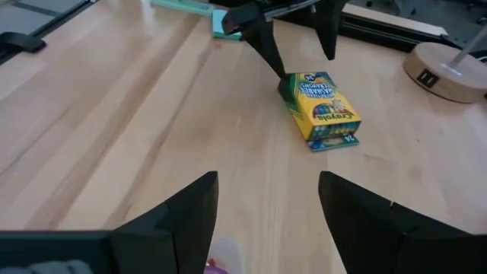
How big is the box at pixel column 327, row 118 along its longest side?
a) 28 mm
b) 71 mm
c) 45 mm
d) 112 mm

d

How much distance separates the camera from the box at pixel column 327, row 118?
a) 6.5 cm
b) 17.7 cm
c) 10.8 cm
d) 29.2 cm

d

